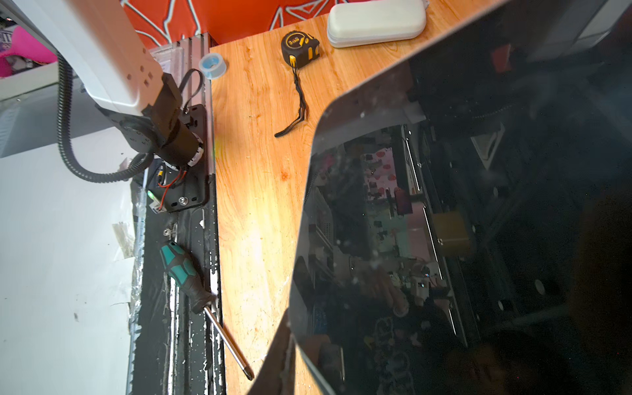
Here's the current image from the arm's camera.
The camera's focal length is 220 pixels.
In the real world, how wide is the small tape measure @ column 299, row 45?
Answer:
Somewhere near 2.7 inches.
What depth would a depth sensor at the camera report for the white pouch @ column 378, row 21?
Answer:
About 16.0 inches from the camera.
